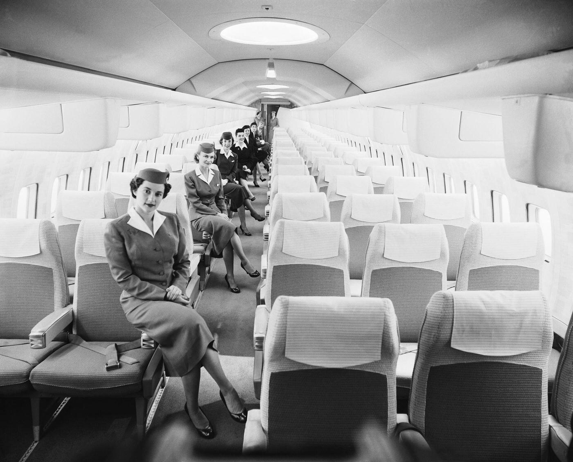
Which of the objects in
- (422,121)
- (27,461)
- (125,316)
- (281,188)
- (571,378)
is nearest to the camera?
(571,378)

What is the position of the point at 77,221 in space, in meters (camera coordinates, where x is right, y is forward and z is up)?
(-2.08, 4.59, 0.09)

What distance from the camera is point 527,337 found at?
1.96 metres

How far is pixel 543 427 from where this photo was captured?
2027mm

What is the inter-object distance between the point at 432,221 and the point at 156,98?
3070 millimetres

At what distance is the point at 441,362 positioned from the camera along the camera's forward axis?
1.96 meters

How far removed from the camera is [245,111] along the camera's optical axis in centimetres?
2316

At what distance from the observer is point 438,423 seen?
201cm

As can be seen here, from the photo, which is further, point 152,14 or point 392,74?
point 392,74

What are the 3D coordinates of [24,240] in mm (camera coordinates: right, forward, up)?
(-1905, 3336, -71)

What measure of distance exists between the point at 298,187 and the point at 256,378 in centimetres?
337

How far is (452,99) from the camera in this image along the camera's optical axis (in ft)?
9.94

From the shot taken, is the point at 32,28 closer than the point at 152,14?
Yes

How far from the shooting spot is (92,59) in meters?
3.27

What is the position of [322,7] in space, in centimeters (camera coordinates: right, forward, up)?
(24, 310, 151)

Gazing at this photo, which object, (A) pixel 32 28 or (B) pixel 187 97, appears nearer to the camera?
(A) pixel 32 28

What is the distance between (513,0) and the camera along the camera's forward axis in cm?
191

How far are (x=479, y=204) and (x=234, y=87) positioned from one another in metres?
5.53

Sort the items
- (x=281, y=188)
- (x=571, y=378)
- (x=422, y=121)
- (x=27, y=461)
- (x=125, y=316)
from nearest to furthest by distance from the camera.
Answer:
(x=571, y=378), (x=27, y=461), (x=125, y=316), (x=422, y=121), (x=281, y=188)

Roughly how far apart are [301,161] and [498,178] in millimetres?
3546

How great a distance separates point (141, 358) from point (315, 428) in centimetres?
155

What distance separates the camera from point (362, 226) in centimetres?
462

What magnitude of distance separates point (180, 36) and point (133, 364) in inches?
106
